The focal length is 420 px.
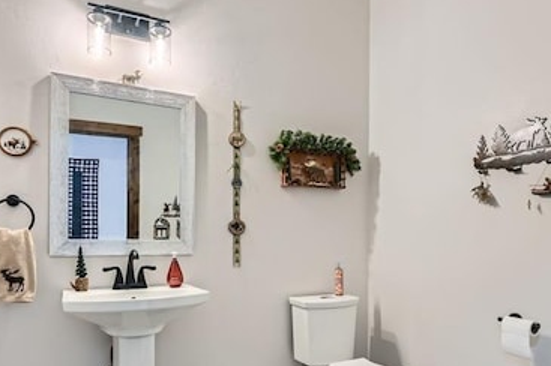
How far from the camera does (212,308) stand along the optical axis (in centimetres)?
218

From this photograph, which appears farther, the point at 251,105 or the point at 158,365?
the point at 251,105

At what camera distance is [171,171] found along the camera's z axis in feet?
7.06

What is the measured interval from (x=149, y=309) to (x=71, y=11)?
1.44 m

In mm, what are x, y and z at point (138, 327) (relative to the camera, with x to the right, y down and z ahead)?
(-574, 608, 1650)

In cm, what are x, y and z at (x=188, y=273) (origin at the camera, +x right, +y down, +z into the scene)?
(-46, 48, 213)

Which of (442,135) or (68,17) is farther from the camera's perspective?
(442,135)

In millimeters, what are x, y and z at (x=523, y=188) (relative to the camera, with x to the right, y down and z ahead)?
(1118, 39, 2022)

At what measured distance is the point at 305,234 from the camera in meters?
2.56

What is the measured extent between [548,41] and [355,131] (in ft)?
3.60

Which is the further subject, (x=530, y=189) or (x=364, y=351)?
(x=364, y=351)

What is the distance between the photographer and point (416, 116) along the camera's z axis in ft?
8.46

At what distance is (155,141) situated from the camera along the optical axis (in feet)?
6.98

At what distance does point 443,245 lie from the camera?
2.34 m

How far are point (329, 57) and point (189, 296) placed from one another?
1777 mm

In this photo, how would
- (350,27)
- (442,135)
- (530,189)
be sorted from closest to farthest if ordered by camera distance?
(530,189), (442,135), (350,27)

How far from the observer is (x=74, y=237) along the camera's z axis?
187cm

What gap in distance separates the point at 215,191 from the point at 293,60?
3.12 feet

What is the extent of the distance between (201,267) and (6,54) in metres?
1.33

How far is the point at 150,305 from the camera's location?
5.26 ft

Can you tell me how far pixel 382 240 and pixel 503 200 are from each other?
0.79 metres

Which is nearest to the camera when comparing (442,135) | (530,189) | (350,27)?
(530,189)

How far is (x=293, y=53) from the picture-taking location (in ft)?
8.68
